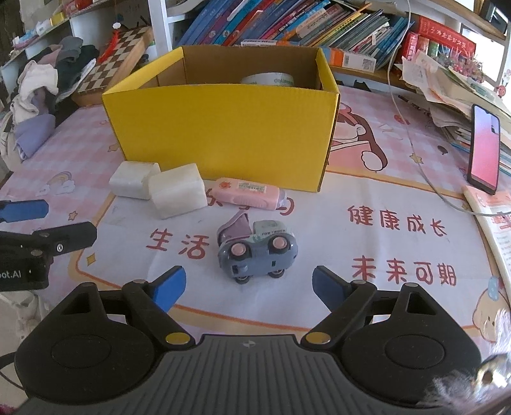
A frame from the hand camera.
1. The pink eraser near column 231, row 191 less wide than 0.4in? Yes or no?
No.
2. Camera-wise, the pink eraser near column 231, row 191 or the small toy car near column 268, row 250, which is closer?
The small toy car.
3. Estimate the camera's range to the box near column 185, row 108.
Roughly 19.8cm.
